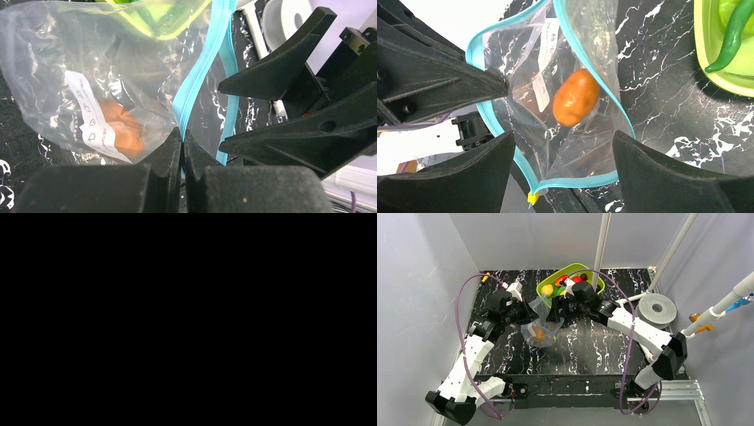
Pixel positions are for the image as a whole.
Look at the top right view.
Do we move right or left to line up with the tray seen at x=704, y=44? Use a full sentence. Aligning the TCP with the tray seen at x=704, y=44 requires a shift to the right.
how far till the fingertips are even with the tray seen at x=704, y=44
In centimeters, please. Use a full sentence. Along the tool axis, the tray seen at x=704, y=44 sits beyond the tool tip by 12.8 cm.
